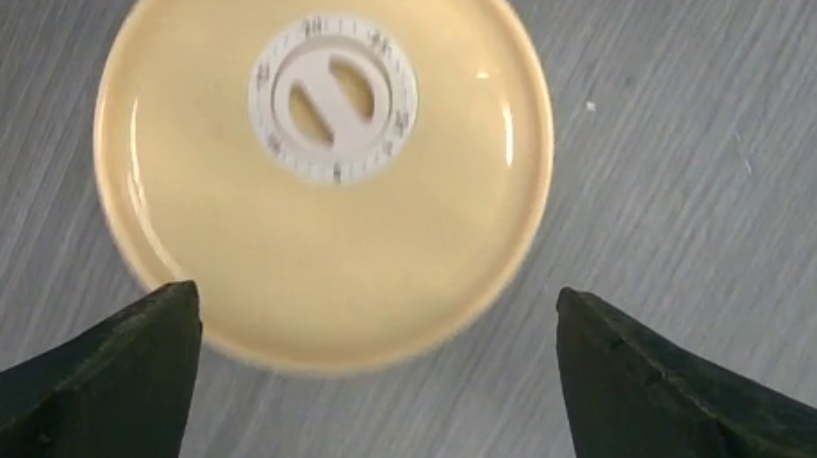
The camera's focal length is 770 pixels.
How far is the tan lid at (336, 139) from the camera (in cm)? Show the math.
True size ≈ 11.3 cm
Edges: (107, 216), (538, 72)
Apparent size = √((538 - 107)² + (216 - 72)²) = 454 px
Depth = focal length × true size / apparent size = 770 × 11.3 / 454 = 19.2 cm
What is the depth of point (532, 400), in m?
0.269
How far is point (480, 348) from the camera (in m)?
0.268
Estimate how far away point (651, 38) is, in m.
0.254
